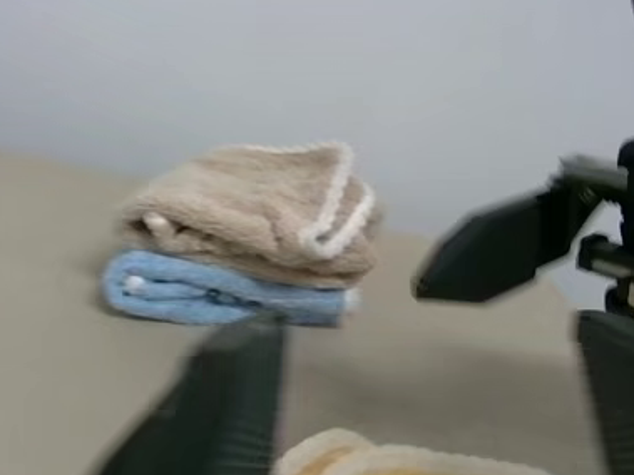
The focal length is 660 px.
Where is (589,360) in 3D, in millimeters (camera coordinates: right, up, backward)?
(44, -20, -103)

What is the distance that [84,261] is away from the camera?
0.48 m

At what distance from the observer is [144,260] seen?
0.41m

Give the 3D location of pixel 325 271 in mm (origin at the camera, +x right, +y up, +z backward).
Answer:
(5, -22, -421)

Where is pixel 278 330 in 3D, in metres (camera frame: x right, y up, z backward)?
(-0.006, -0.014, -0.098)

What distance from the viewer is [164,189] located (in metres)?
0.42

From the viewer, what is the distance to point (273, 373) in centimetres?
9.5

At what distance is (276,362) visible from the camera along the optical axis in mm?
97

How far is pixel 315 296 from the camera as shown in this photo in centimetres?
43.1

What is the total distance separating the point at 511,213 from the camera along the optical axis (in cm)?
20.7

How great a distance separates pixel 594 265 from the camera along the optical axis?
22.1 centimetres

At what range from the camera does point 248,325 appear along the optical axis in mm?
96
